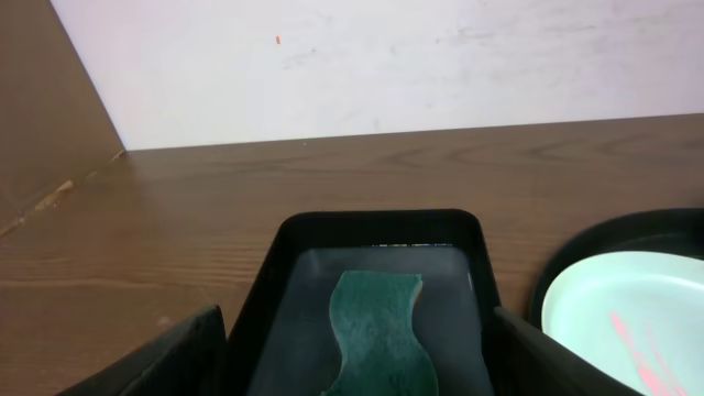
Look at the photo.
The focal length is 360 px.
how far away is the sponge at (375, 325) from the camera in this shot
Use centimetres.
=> Roughly 25.4 cm.
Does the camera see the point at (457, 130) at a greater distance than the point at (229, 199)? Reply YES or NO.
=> YES.
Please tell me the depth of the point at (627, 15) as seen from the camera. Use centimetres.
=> Roughly 48.0 cm.
